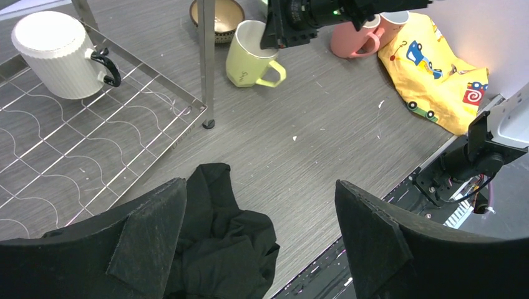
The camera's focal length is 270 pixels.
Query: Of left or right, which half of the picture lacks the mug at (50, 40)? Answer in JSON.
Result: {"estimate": "right"}
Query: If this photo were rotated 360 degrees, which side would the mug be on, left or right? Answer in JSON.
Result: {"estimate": "left"}
